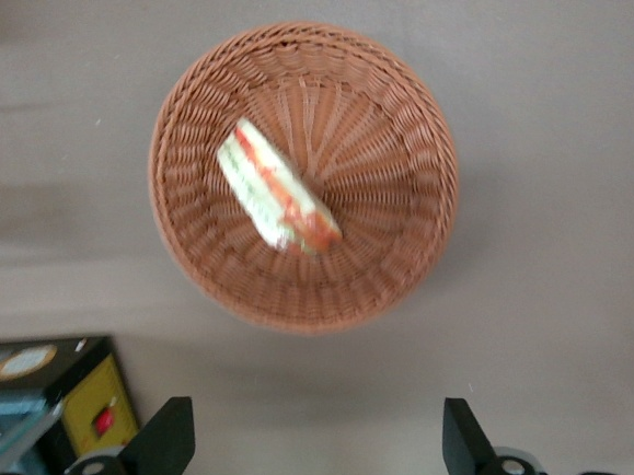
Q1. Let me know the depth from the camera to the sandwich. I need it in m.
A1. 0.351 m

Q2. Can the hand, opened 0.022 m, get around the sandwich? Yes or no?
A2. no

